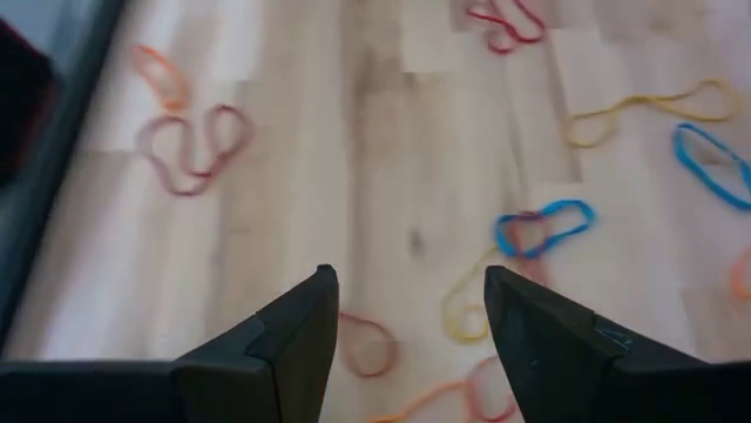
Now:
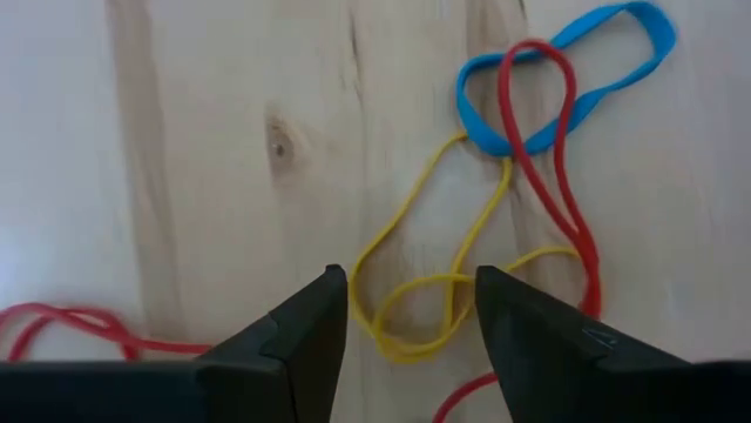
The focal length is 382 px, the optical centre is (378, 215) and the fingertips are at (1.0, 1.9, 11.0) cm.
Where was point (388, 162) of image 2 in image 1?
[462, 255]
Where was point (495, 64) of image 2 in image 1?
[511, 218]
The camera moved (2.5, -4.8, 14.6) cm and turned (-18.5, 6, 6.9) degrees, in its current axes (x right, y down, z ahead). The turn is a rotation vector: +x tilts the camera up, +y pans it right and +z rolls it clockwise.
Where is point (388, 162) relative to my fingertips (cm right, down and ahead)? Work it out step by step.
Match in image 1: (462, 255)
Lens distortion: small
Without the rotation = (462, 255) rotated by (18.5, -6, -6.9) degrees = (419, 123)
Disparity in y = 123 - 162 = -39 px
Pixels from centre = 123 - 215 = -92 px
Depth = (focal length × move down - pixels from centre × move ahead) / disparity = (382 × (-4.8) - (-92) × 14.6) / (-39) = (-1833.6 - (-1343.2)) / (-39) = -490.4 / (-39) = 12.6 cm
Right of the camera = (x - centre x) × depth / focal length = (388 - 378) × 12.6 / 382 = 0.3 cm
Down from the camera = (y - centre y) × depth / focal length = (162 - 215) × 12.6 / 382 = -1.7 cm
Offset = (right, down, depth) - fingertips = (0.3, -1.7, 12.6) - (1.0, 1.9, 11.0) = (-0.7, -3.6, 1.6) cm
Between the fingers? no
